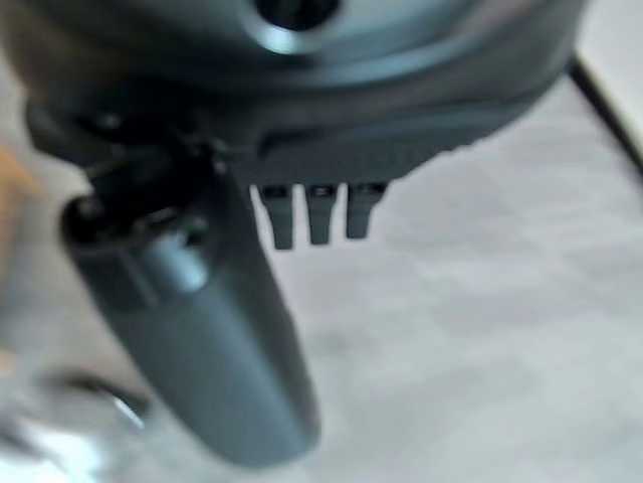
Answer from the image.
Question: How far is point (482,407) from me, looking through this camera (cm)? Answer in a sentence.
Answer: Looking through the camera, point (482,407) is about 60.7 cm away.

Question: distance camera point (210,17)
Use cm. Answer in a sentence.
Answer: The distance between the camera and point (210,17) comes out to 4.7 cm.

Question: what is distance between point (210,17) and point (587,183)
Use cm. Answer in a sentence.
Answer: From point (210,17) to point (587,183) it is 113.7 cm.

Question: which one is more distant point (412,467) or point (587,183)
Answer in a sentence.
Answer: For point (412,467) versus point (587,183), the deeper object is point (587,183).

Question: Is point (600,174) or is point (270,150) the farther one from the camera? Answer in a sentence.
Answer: Of the pair point (600,174) and point (270,150), the one farther out is point (600,174).

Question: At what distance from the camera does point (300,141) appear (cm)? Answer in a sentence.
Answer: From the lens, point (300,141) is about 6.3 cm away.

